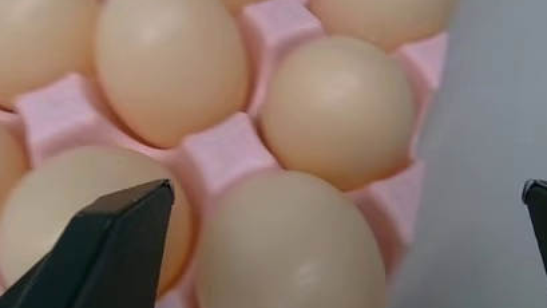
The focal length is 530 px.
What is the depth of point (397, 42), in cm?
14.7
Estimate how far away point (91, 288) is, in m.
0.064
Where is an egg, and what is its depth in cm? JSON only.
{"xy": [289, 273], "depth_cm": 9.4}
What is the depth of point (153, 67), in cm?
12.2
